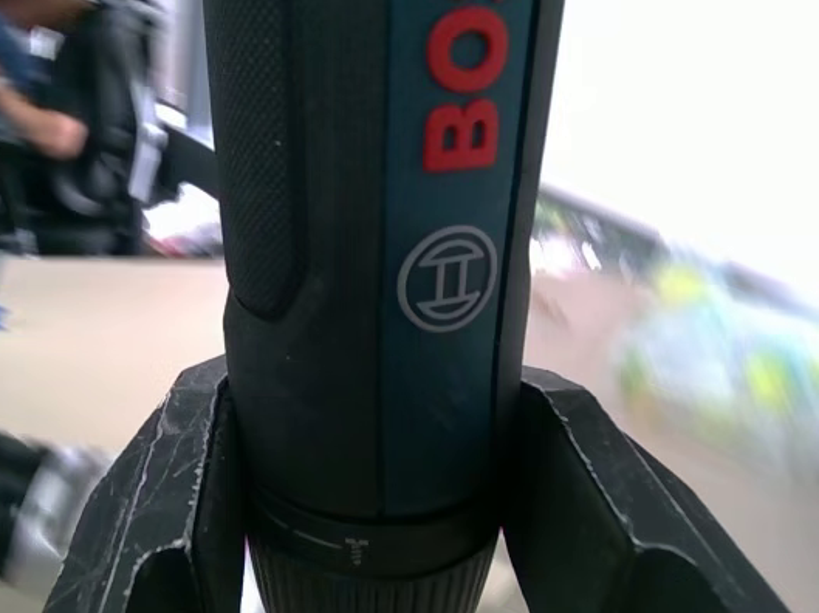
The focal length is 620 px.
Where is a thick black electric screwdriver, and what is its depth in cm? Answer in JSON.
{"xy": [383, 65], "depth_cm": 5.3}
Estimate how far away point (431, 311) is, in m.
0.06
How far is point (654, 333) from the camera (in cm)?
53.1
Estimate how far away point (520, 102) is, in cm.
5.8
